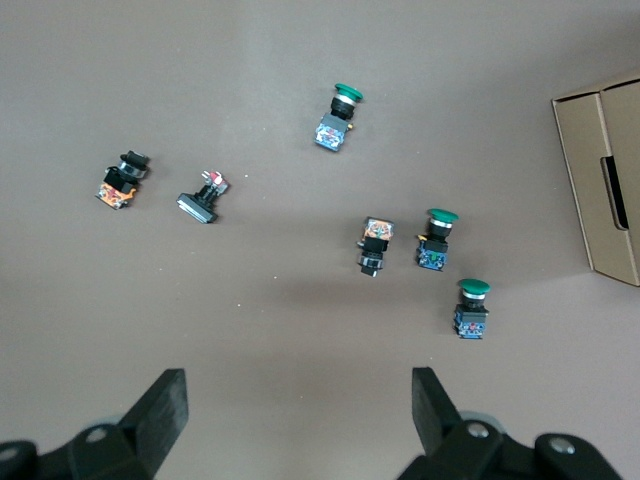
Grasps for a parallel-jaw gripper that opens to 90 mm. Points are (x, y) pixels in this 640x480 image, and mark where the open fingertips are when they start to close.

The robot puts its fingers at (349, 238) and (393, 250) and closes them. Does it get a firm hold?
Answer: Yes

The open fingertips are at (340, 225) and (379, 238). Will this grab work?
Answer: No

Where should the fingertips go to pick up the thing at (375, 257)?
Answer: [[351, 239], [391, 250]]

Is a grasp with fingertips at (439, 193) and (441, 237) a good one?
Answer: No

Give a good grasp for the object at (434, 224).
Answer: [[403, 226], [462, 240]]

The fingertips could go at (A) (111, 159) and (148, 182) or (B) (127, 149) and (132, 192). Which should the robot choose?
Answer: A

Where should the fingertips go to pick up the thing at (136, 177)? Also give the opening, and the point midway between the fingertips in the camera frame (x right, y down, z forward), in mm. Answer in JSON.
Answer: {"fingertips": [[110, 164], [143, 193]], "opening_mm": 56, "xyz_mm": [-262, -84, 517]}

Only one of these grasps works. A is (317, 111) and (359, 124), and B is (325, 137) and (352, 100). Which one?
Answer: A

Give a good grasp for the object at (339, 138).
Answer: [[318, 110], [359, 128]]

